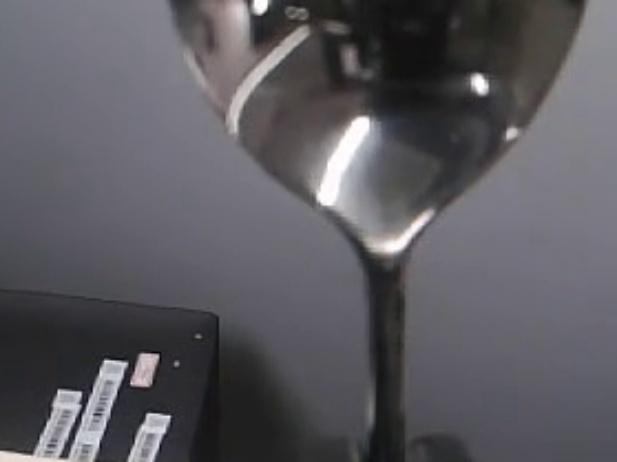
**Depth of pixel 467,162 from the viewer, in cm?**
10.9cm, roughly.

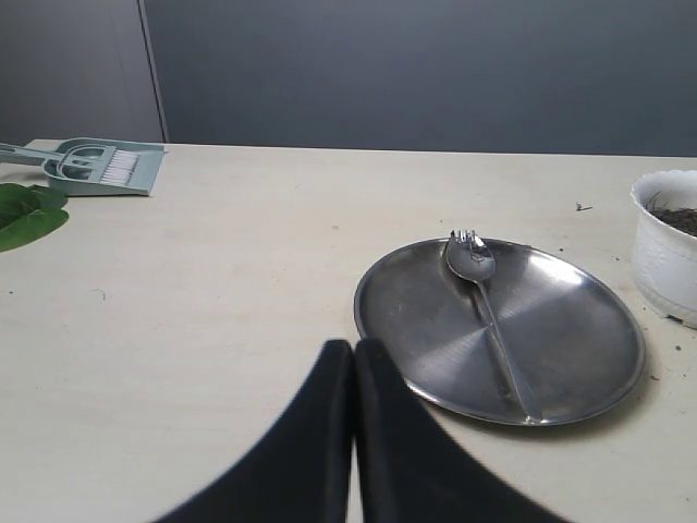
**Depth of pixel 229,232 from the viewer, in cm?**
51.6cm, roughly.

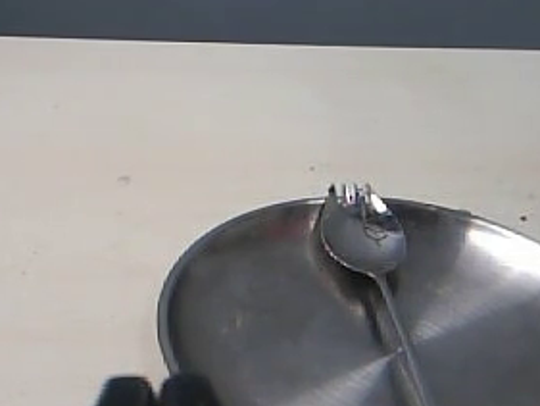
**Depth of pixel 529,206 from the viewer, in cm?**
53.4cm, roughly.

